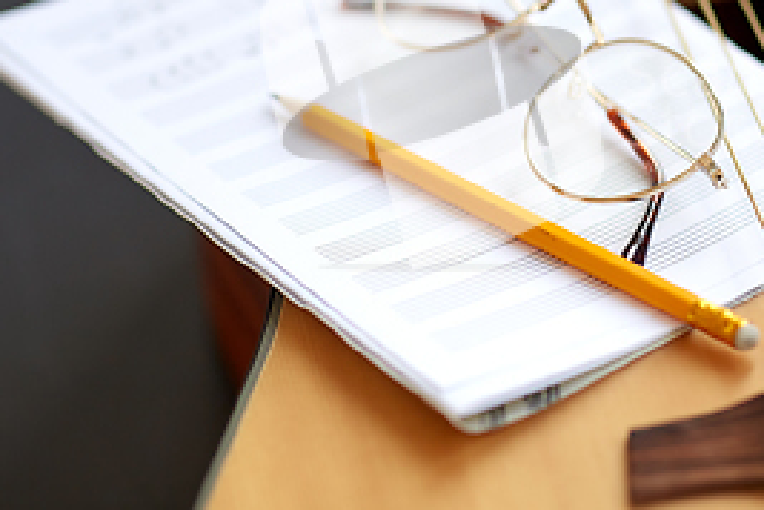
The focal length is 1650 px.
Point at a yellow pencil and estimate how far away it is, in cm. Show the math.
Pixel: (527, 224)
Edges: (276, 98), (756, 339)
Size in the image = sqrt((756 - 276)**2 + (339 - 98)**2) = 537 px
Real size ~ 16.0 cm
Distance = focal length * real size / size in the image = 1650 * 16.0 / 537 = 49.2 cm
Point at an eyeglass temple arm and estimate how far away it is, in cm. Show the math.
Pixel: (422, 10)
Edges: (341, 1), (502, 21)
Size in the image = sqrt((502 - 341)**2 + (21 - 1)**2) = 162 px
Real size ~ 5.6 cm
Distance = focal length * real size / size in the image = 1650 * 5.6 / 162 = 57.0 cm
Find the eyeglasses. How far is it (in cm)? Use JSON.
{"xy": [585, 93], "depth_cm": 53.1}
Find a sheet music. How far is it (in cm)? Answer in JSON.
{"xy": [344, 219], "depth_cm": 50.7}
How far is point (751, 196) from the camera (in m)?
0.50
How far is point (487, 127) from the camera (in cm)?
52.7
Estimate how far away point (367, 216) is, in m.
0.51
